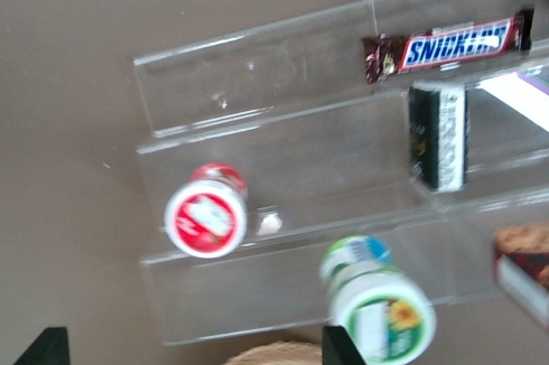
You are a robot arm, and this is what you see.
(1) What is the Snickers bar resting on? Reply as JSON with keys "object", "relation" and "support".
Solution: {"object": "Snickers bar", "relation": "on", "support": "clear tiered rack"}
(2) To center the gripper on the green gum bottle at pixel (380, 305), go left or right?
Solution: Right
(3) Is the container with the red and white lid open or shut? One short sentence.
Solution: The container is shut.
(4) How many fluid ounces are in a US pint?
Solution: 16 fluid ounces
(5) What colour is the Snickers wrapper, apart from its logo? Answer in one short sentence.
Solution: The wrapper is dark brown.
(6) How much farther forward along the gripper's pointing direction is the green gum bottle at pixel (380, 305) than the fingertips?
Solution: 8.6cm
